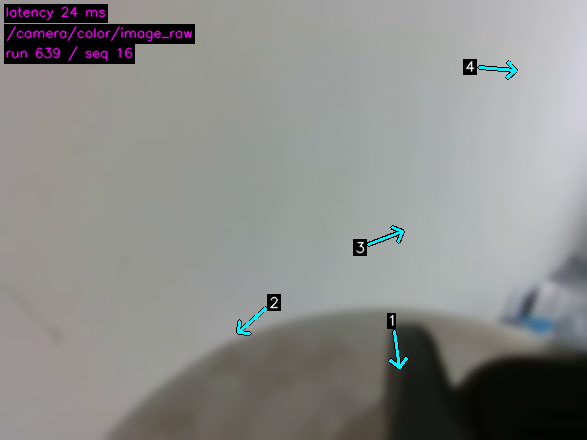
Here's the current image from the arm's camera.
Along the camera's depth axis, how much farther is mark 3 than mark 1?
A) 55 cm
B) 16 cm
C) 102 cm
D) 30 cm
A) 55 cm
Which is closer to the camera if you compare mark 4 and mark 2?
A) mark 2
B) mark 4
A) mark 2
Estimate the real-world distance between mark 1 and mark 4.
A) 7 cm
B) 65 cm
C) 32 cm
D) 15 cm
B) 65 cm
